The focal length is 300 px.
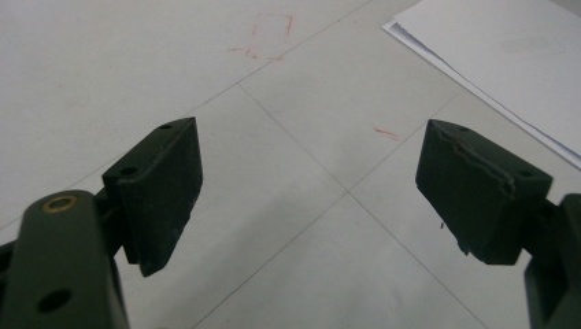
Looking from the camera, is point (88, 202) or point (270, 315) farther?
point (270, 315)

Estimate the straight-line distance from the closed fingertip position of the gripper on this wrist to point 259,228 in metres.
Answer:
0.050

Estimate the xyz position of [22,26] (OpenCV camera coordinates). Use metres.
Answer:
(-0.180, -0.093, 0.199)

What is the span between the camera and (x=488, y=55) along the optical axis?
18.6 cm

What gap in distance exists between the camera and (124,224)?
0.242 ft

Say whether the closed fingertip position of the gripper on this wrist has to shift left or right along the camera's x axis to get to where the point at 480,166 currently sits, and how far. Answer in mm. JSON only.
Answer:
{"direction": "right", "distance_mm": 43}

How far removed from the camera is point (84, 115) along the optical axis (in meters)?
0.167

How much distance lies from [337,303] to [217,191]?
7.6 centimetres

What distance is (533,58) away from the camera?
0.185 m

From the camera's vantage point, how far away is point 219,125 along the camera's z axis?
16.4 cm

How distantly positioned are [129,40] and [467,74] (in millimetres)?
216

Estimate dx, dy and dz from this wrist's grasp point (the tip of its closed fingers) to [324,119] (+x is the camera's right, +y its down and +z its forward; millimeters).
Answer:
(14, -20, 59)

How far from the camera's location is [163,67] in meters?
0.183

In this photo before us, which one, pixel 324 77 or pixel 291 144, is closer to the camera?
pixel 291 144

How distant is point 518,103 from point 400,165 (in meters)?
0.084

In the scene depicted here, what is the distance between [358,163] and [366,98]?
44mm

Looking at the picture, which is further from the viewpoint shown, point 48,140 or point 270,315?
point 48,140

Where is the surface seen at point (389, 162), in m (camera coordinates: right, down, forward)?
(0.052, -0.001, 0.155)

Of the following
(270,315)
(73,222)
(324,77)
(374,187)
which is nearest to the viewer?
(73,222)

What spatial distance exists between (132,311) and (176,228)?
6.4 centimetres

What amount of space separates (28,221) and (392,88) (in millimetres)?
173

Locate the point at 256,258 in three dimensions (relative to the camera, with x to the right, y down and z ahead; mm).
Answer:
(-15, 42, 133)

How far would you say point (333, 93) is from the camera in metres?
0.175

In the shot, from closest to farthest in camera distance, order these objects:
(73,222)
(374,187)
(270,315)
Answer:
1. (73,222)
2. (270,315)
3. (374,187)

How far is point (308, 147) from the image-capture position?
15.9 centimetres

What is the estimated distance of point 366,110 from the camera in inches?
6.69

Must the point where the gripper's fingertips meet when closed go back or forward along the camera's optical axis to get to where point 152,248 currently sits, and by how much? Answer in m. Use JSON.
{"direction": "back", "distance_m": 0.031}
